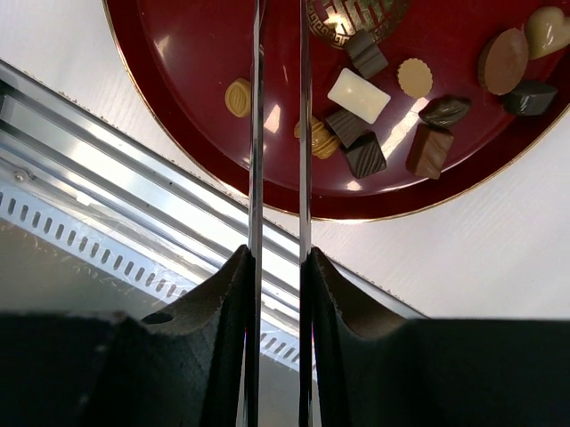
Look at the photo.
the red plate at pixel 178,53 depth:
23.6 cm
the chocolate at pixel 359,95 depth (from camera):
22.4 cm
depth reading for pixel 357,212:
26.1 cm
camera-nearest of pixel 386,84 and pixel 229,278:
Pixel 229,278
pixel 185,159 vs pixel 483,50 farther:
Pixel 185,159
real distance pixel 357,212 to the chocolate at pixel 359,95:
8.4 cm
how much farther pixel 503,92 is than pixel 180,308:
13.2 cm
